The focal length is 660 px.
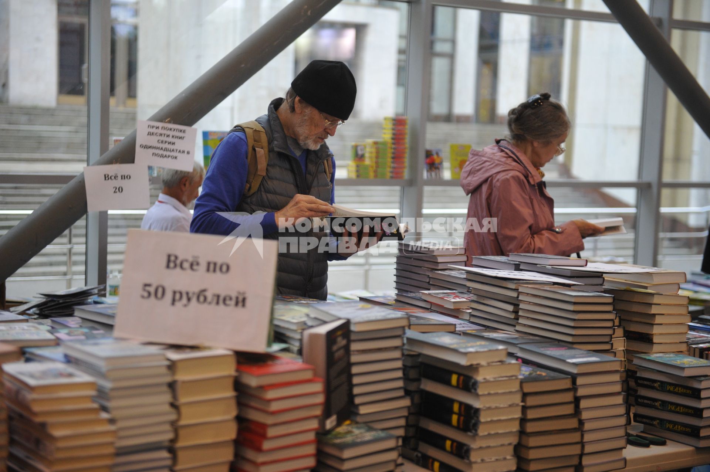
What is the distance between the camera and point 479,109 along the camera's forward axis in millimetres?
7891

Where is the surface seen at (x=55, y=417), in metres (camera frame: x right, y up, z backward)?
(-0.53, -0.32, -1.16)

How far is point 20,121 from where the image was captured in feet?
13.7

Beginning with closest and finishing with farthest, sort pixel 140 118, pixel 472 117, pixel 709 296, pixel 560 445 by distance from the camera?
pixel 560 445
pixel 709 296
pixel 140 118
pixel 472 117

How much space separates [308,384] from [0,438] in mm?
580

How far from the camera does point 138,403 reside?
1.21 m

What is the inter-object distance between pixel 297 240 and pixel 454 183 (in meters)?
2.32

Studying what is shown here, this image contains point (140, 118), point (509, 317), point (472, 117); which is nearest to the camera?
point (509, 317)

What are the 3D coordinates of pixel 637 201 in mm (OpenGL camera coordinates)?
(2373, 292, -5512)

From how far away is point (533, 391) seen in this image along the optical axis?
1610 mm

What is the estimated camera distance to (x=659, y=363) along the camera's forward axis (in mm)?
2035

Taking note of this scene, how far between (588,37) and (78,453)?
320 inches

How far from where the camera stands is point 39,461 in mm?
1204

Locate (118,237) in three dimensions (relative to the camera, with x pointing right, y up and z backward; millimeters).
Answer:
(-1602, -8, -4449)

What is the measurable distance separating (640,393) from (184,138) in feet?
6.30

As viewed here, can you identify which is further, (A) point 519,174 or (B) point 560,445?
(A) point 519,174

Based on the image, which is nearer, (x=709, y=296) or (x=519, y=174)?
(x=519, y=174)

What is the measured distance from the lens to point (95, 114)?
136 inches

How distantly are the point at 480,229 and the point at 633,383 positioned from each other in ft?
3.02

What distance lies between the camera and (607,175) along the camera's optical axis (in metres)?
8.03

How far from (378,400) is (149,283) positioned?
0.58m

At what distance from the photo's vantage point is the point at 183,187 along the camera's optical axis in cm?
365

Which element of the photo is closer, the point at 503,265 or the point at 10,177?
the point at 503,265
